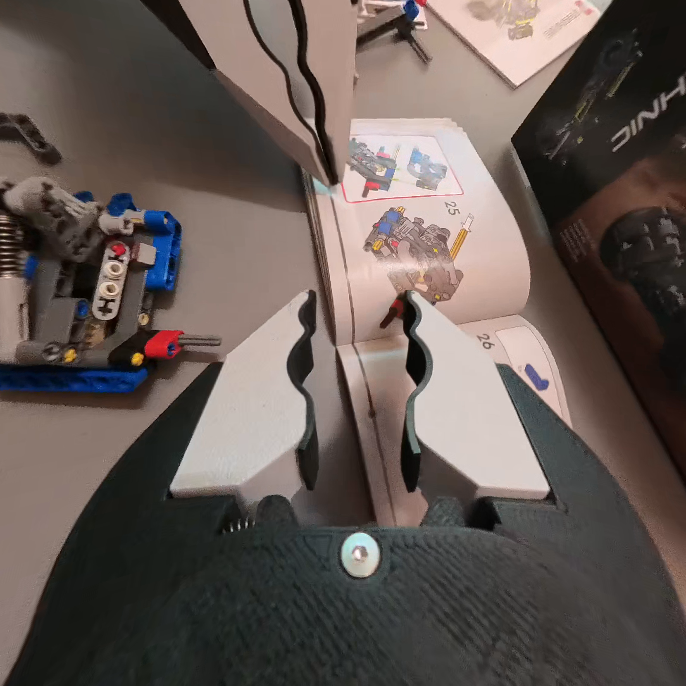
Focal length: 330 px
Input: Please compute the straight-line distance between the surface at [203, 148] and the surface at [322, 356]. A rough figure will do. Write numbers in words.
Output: thirteen centimetres
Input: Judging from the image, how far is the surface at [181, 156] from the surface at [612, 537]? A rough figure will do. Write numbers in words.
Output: twenty-two centimetres
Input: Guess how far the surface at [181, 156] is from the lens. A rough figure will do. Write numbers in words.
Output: seventeen centimetres
